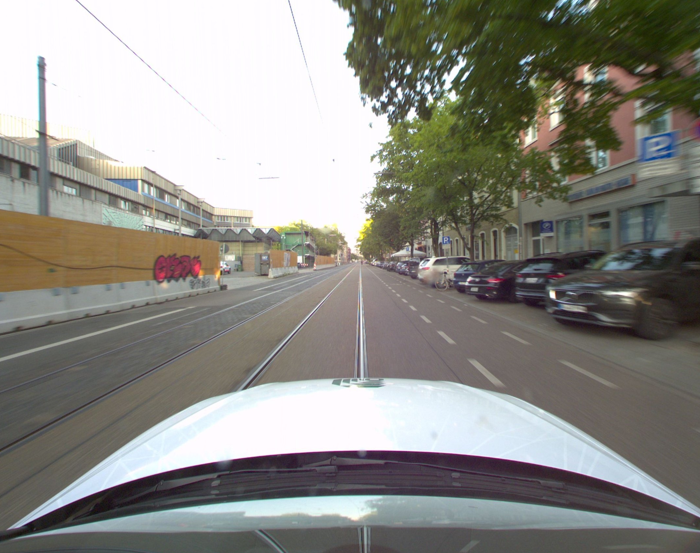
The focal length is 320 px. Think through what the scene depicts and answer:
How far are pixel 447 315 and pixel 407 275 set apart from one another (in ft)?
76.3

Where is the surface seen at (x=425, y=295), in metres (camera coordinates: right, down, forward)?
(3.37, 0.83, 14.10)

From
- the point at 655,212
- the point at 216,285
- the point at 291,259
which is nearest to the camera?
the point at 655,212

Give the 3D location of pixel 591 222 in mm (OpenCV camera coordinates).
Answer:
(11027, -2438, 14184)

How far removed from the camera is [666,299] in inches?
225

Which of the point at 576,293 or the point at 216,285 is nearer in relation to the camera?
the point at 576,293

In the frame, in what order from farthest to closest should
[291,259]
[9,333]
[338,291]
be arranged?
[291,259] > [338,291] > [9,333]

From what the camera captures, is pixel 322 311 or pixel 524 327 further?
pixel 322 311

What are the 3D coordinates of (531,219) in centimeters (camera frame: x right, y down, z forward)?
(1108, -346, 1897)

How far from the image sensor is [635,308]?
17.8 ft

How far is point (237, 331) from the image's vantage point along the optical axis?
23.7 ft

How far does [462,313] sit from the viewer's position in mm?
9228

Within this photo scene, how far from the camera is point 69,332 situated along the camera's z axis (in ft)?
25.8

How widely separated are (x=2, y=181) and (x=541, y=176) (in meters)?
38.4

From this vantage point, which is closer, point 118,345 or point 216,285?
point 118,345

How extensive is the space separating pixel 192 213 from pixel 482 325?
234 ft

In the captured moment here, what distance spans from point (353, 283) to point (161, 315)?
13.7 metres

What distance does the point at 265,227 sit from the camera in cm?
6747

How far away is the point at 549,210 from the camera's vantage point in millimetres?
17211

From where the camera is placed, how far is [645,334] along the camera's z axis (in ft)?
18.0

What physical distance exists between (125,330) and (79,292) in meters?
3.90

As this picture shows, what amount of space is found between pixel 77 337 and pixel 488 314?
10.1m

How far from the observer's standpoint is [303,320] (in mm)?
8416
